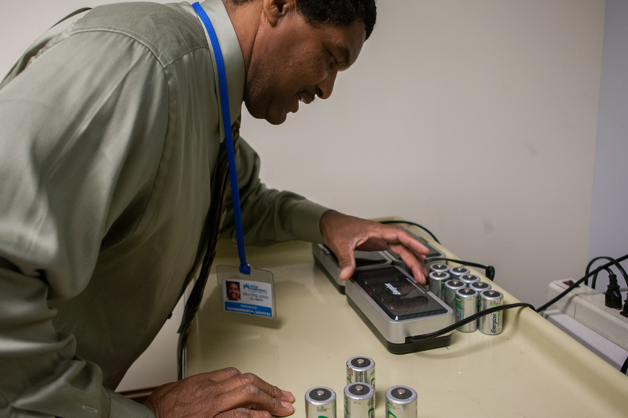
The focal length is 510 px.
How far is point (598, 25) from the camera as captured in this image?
1.48m

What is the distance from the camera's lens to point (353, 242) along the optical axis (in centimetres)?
104

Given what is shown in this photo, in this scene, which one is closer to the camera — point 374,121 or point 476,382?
point 476,382

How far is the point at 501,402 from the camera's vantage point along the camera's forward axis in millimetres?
682

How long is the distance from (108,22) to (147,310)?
43 cm

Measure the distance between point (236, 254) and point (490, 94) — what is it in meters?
0.84

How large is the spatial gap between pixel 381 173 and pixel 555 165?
539mm

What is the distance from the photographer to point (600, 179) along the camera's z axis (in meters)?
1.58

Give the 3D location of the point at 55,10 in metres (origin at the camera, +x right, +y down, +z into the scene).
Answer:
(-0.63, -0.48, 1.20)

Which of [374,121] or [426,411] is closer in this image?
[426,411]

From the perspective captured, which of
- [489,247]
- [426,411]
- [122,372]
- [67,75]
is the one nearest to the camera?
[67,75]

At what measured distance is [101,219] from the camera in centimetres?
53

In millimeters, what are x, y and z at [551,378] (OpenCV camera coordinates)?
(325, 233, 737)

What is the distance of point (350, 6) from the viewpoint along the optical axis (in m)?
0.78

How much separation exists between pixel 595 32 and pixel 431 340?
3.78 ft

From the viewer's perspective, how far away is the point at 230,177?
0.86 m

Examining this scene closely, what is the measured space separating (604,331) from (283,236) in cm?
66

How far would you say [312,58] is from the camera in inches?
31.7

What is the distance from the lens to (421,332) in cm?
79

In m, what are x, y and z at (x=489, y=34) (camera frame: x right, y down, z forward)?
(0.47, -0.48, 1.42)

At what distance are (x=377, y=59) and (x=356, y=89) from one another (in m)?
0.09

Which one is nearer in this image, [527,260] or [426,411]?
[426,411]

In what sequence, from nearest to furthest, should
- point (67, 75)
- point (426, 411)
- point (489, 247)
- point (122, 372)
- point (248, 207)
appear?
point (67, 75) → point (426, 411) → point (122, 372) → point (248, 207) → point (489, 247)
